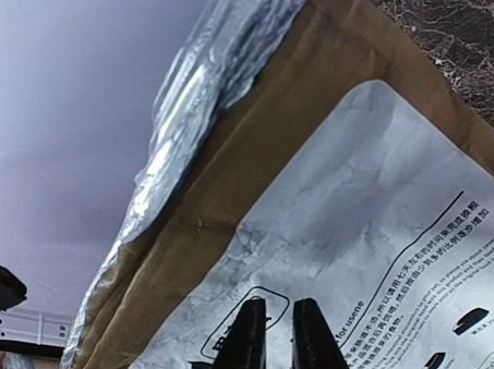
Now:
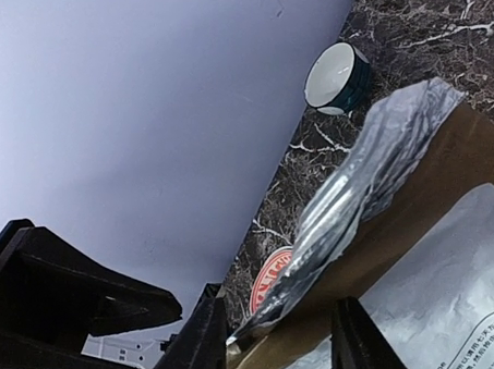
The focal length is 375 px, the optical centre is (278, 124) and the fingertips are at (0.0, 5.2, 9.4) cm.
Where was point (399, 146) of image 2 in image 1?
[255, 18]
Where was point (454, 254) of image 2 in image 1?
[353, 169]
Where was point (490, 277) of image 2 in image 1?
[403, 200]
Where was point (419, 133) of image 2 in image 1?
[279, 6]
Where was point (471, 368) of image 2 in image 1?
[395, 309]
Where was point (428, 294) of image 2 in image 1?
[328, 217]
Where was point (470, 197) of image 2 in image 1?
[359, 94]
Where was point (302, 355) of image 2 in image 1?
[191, 289]
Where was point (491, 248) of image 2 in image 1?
[399, 165]
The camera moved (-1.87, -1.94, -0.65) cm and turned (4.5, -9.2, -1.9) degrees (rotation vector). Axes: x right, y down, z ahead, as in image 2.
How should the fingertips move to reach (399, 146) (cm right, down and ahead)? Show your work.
In image 1: (255, 18)
Lens distortion: small
With the camera's turn undone = (255, 18) rotated by (-4.5, 9.2, 1.9) degrees = (318, 49)
Shift in y = 49 − 146 = -97 px
Pixels from centre = 49 − 124 = -75 px
Depth = (focal length × move down − pixels from centre × move ahead) / shift = (375 × (-1.94) − (-75) × (-0.65)) / (-97) = (-727.5 − 48.75) / (-97) = -776.25 / (-97) = 8.0 cm
Right of the camera = (x − centre x) × depth / focal length = (399 − 278) × 8.0 / 375 = 2.6 cm
Down from the camera = (y − centre y) × depth / focal length = (146 − 124) × 8.0 / 375 = 0.5 cm
From the fingertips = (right, down, depth) − fingertips = (2.6, 0.5, 8.0) − (0.0, 5.2, 9.4) = (2.6, -4.7, -1.4) cm
Between the fingers? no
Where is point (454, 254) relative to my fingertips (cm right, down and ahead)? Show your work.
In image 1: (353, 169)
Lens distortion: too large to triangulate
Depth by eye ≈ 10.2 cm
Right of the camera ≈ 5.4 cm
Down from the camera ≈ 4.0 cm
From the fingertips = (right, down, depth) − fingertips = (5.4, 4.0, 10.2) − (0.0, 5.2, 9.4) = (5.4, -1.2, 0.8) cm
Between the fingers? no
